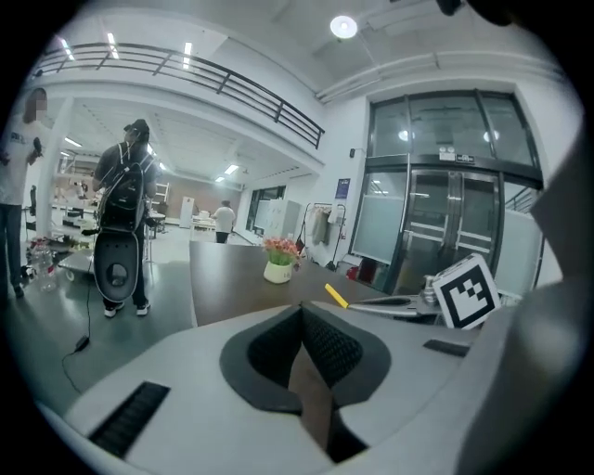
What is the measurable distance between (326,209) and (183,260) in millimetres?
3113

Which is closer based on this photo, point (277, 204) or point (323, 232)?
point (323, 232)

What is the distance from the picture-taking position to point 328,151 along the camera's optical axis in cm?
302.2

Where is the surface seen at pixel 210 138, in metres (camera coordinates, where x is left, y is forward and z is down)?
(1.978, 2.449, -2.201)

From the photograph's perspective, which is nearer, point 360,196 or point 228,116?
point 228,116

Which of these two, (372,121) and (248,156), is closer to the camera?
(372,121)

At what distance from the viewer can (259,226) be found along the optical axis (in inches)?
222.85

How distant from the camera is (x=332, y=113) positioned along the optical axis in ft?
9.645

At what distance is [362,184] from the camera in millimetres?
2671

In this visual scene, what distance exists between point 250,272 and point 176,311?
1.507 meters

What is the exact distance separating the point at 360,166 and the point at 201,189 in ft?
19.752

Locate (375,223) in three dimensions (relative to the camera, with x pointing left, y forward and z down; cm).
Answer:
(-147.6, 250.1, -26.5)

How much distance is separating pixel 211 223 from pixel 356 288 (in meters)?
4.814

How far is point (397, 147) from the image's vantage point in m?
2.172

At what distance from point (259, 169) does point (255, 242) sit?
2568mm

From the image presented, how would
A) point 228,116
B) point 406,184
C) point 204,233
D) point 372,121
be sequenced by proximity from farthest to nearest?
point 204,233 > point 372,121 > point 406,184 > point 228,116

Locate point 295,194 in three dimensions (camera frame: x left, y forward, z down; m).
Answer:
(0.088, 3.797, -1.184)

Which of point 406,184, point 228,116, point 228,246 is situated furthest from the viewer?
point 406,184

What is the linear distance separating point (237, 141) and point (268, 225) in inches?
86.41

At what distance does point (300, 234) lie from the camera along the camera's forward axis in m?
3.192

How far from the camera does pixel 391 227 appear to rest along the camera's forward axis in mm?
2275

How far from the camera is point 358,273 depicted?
269.9 centimetres

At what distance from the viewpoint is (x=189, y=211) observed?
4.785 metres
